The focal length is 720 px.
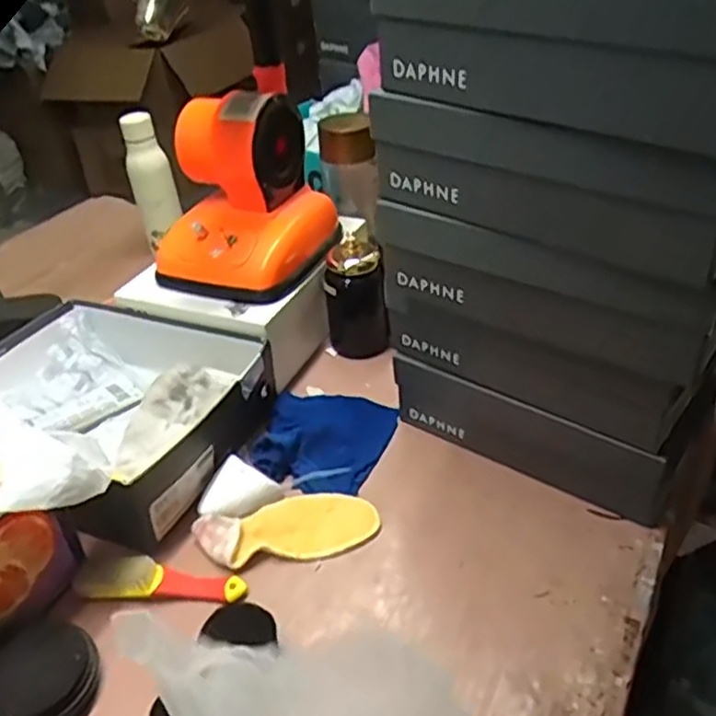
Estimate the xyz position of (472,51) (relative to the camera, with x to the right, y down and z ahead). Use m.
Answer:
(0.085, -0.227, 0.536)

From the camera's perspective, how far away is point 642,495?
0.690m

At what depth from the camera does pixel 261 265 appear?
34.16 inches

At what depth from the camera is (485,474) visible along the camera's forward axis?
0.773 meters

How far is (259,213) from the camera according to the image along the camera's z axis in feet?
2.929

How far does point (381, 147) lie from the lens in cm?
63.1

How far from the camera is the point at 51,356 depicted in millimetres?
886

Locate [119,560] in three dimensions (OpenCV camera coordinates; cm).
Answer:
(-22.6, 19.2, 68.6)

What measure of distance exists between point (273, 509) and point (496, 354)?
26.8 centimetres

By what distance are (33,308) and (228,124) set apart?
37.7 cm

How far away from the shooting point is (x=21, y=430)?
2.033 ft

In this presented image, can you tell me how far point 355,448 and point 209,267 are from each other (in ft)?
0.920

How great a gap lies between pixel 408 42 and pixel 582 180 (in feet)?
0.559

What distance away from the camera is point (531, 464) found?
0.757 m

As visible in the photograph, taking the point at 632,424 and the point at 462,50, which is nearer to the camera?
the point at 462,50

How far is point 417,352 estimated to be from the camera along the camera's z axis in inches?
30.54

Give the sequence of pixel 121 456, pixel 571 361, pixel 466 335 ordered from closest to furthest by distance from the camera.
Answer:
pixel 571 361 < pixel 466 335 < pixel 121 456

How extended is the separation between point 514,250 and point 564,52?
0.159m

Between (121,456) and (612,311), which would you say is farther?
(121,456)

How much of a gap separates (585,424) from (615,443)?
1.21 inches

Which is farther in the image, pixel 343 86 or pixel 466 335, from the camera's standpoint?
pixel 343 86

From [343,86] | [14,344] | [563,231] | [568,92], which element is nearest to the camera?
[568,92]

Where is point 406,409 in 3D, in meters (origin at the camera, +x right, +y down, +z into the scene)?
(0.056, 0.060, 0.836)
